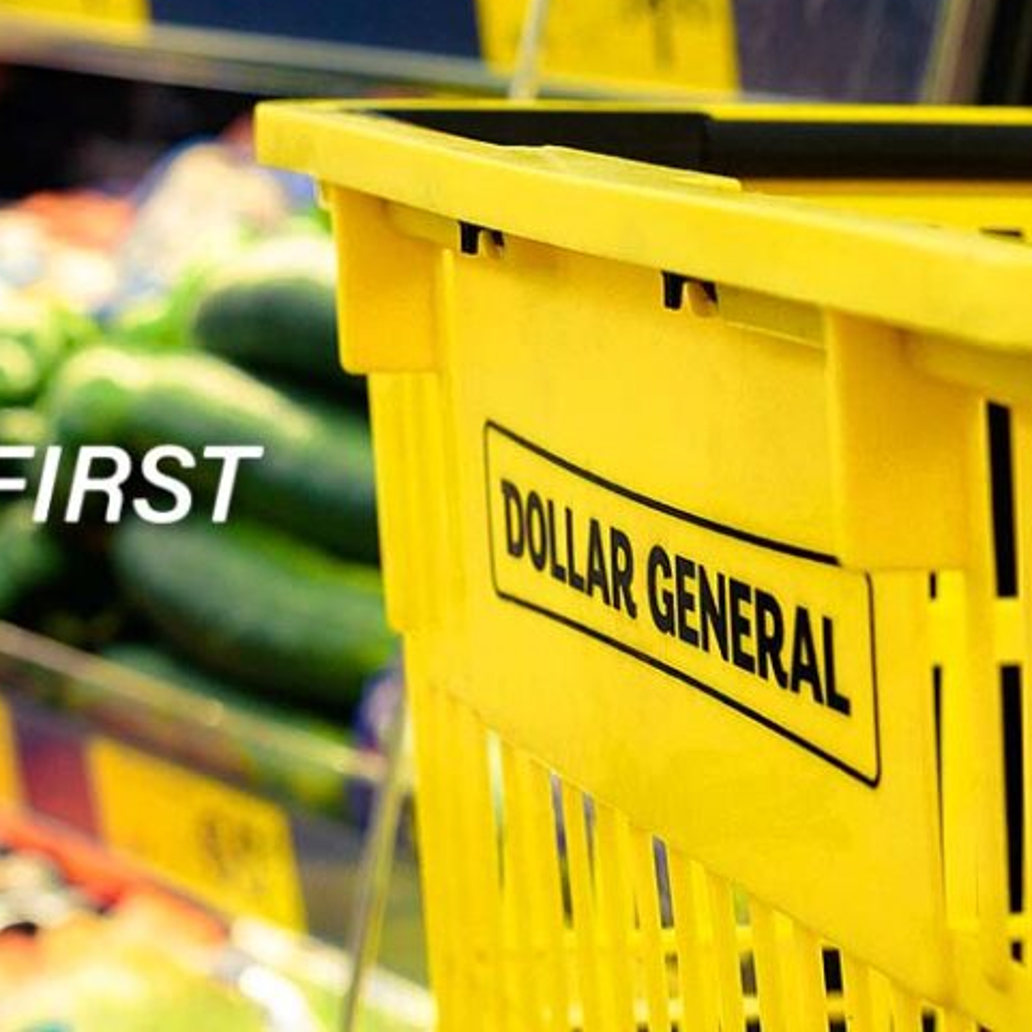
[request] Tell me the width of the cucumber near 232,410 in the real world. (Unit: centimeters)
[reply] 6 cm.
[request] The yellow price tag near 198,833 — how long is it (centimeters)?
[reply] 10 cm.
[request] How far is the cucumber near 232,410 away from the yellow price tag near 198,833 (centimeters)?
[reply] 26 cm.
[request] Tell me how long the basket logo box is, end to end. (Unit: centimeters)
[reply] 12 cm.
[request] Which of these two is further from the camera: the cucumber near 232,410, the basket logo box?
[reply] The cucumber.
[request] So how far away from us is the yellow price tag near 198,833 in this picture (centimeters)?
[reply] 150 cm.
